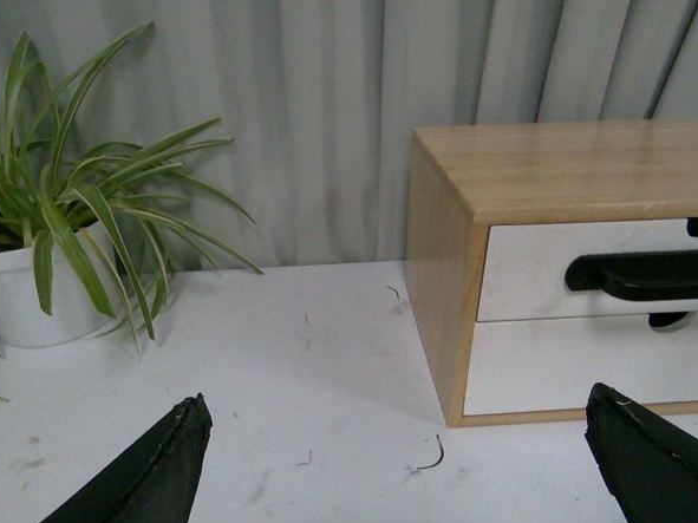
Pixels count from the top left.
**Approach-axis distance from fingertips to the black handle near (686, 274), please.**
20.0 centimetres

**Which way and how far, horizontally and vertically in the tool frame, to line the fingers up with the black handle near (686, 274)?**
22.5 centimetres right / 7.9 centimetres down

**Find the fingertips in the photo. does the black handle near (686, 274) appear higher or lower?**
higher

